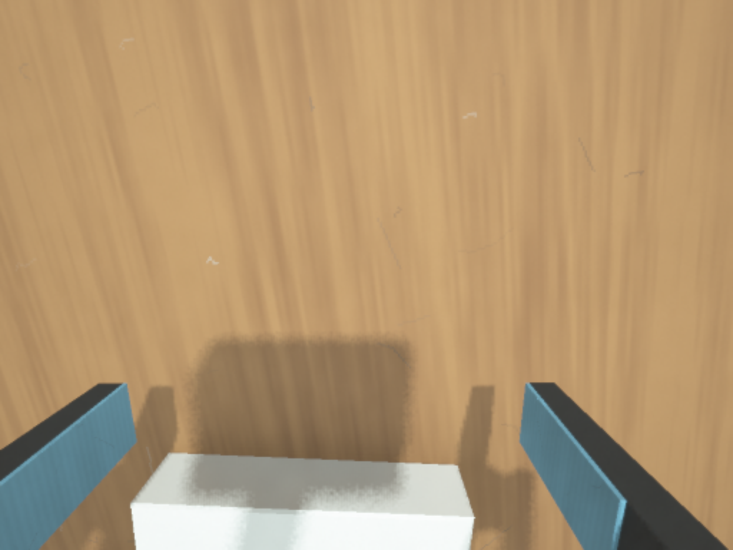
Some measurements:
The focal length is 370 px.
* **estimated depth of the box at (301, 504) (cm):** 10.5
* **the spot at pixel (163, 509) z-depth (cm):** 10.3
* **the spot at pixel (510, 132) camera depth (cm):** 10.1
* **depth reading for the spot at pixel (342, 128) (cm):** 10.1
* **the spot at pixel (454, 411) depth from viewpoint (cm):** 12.0
